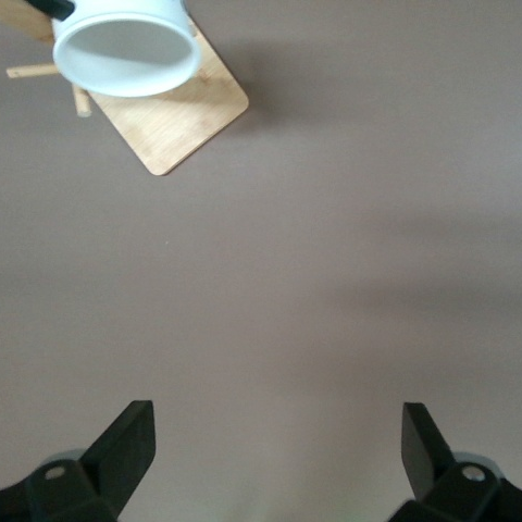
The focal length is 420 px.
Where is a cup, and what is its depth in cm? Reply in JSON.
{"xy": [119, 48], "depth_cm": 30.7}
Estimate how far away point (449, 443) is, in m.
0.632
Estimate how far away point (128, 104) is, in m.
0.541
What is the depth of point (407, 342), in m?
0.602
